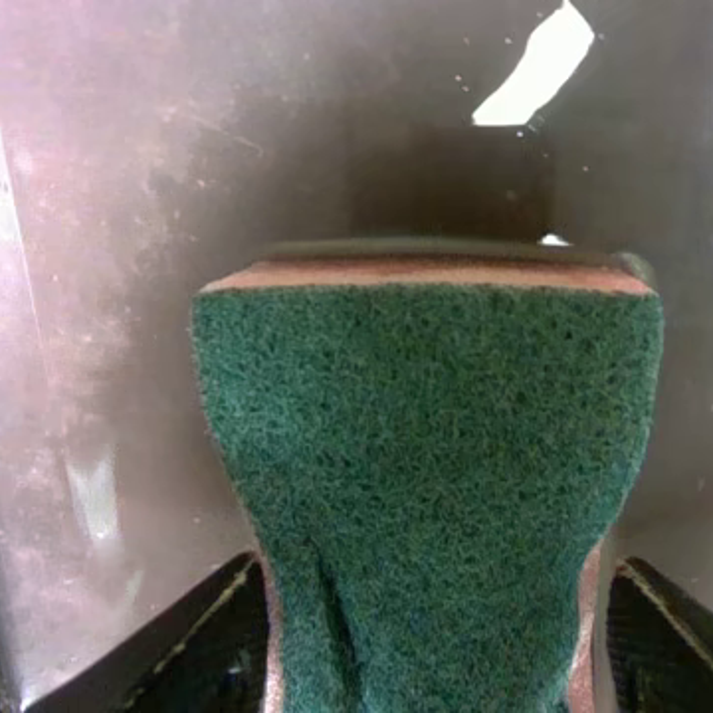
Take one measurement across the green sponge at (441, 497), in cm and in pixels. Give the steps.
True size ≈ 4.7 cm
Endpoints: (240, 497), (624, 497)
Size in pixels = 624 - 240 = 384 px
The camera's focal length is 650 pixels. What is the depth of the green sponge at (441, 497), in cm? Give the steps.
Depth = focal length × true size / size in pixels = 650 × 4.7 / 384 = 8.0 cm
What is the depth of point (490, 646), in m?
0.082
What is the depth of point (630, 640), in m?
0.084
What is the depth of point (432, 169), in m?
0.094
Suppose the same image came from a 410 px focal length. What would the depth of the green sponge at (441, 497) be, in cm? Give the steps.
Depth = focal length × true size / size in pixels = 410 × 4.7 / 384 = 5.0 cm
